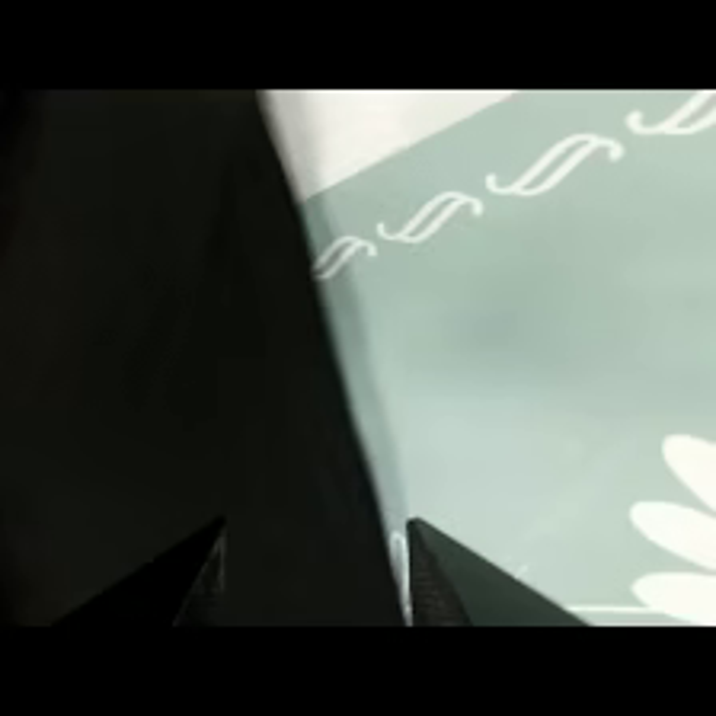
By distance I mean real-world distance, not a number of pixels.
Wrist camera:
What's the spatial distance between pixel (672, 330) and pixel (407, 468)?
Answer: 3.7 inches
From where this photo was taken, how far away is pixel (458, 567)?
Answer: 6.3 inches
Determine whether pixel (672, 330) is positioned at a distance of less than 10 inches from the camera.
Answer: Yes
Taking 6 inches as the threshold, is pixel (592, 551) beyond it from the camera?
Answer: Yes
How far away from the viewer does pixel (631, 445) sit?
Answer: 7.7 inches
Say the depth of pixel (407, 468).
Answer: 9.6 inches
